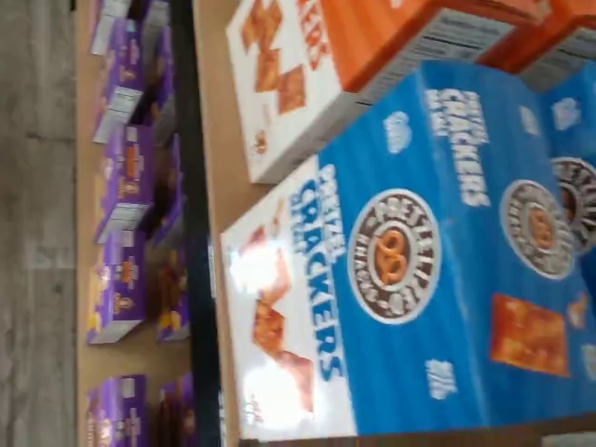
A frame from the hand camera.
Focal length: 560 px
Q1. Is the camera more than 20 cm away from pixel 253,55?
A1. yes

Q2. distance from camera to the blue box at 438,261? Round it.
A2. 21 cm or so.

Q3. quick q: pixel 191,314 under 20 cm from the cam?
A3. no

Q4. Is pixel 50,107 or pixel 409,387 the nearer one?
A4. Pixel 409,387 sits closer.

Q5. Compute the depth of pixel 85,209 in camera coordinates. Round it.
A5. 103 cm.

